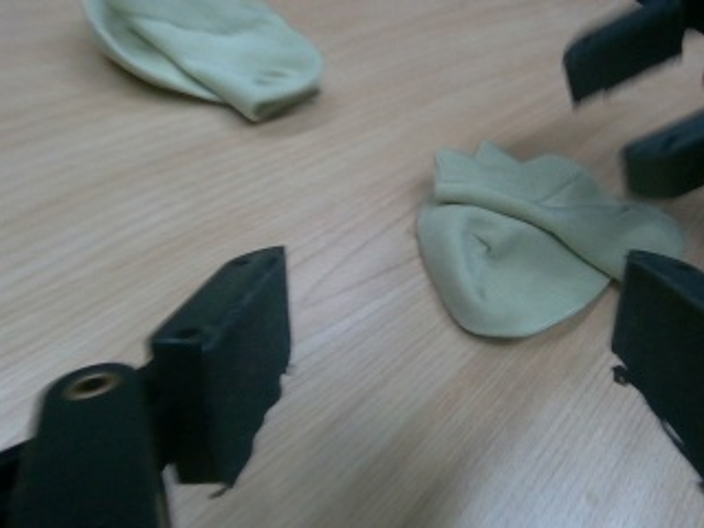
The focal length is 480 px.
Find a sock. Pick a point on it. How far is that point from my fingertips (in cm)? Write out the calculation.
Where the fingertips would meet: pixel (450, 296), depth: about 11.4 cm
Sock: pixel (216, 49), depth: about 20.5 cm
Forward = object depth - fingertip depth = 20.5 - 11.4 = 9.1 cm
Right of the fingertips: about -9.3 cm
Down from the fingertips: about -10.0 cm
Total distance = sqrt(forward^2 + right^2 + down^2) = sqrt(9.1^2 + (-9.3)^2 + (-10.0)^2) = 16.4 cm
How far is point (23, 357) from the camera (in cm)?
11.6
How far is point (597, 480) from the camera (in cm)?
13.0
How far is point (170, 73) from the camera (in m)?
0.195
